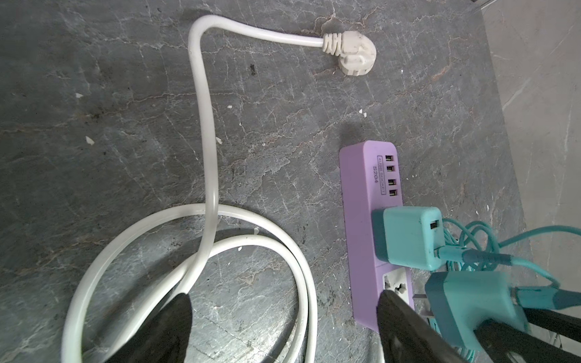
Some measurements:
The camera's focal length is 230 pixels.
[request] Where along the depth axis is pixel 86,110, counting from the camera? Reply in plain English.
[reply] The z-distance from the camera to pixel 86,110 is 12.6 cm.
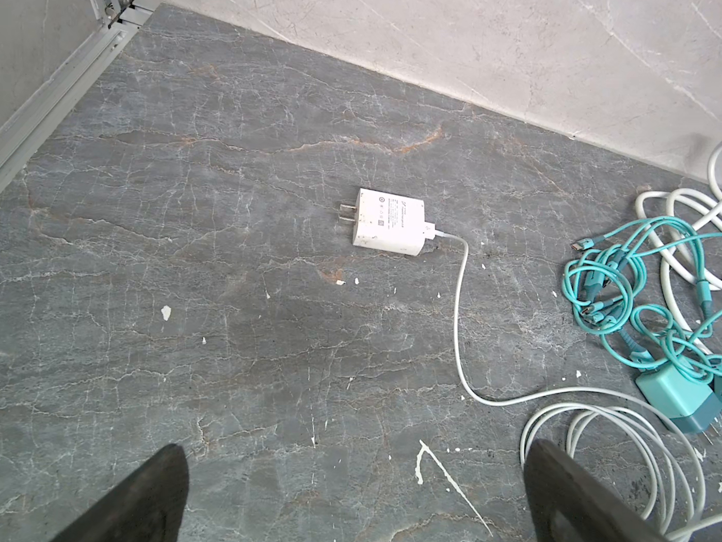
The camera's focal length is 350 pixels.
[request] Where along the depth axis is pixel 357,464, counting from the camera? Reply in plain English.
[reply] The z-distance from the camera to pixel 357,464 is 23.2 cm.
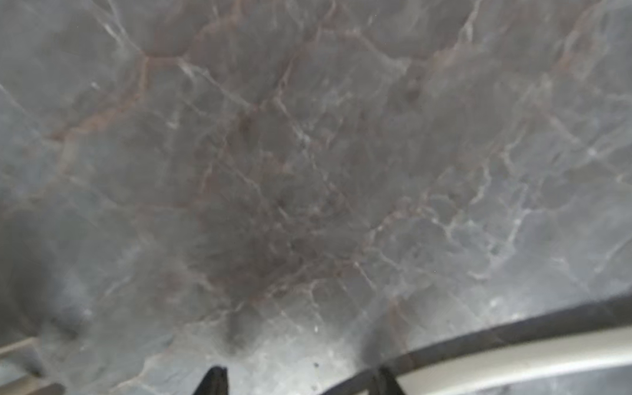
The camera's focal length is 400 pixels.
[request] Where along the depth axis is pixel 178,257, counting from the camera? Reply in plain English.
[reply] The z-distance from the camera to pixel 178,257 is 10.1 cm.
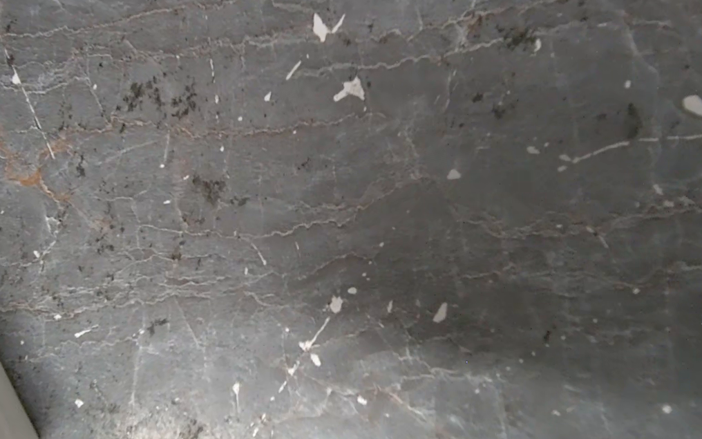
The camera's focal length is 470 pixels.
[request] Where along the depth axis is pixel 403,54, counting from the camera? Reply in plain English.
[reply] The z-distance from the camera to pixel 403,54 is 16.9 cm.
